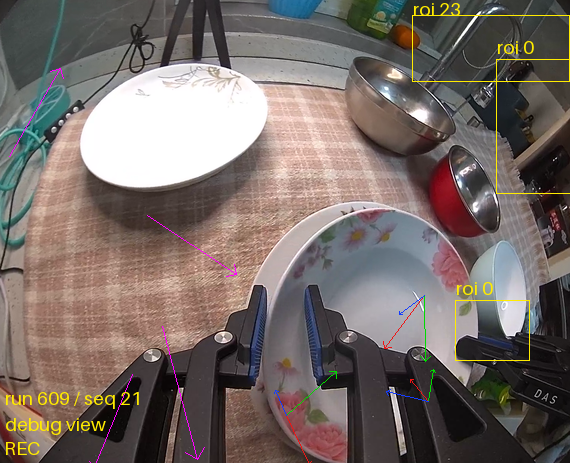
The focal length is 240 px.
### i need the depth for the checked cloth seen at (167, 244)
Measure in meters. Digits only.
0.158

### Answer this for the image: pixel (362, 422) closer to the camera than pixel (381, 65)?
Yes.

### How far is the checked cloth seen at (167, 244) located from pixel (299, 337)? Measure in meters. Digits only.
0.112

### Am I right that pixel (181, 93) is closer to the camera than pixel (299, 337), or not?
No.

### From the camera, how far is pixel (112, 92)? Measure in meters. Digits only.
0.167

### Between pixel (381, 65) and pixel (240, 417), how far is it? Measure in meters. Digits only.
0.399

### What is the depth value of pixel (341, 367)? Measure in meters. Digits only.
0.069

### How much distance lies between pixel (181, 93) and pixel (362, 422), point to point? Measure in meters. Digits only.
0.301

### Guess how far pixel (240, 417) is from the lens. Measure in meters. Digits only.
0.124

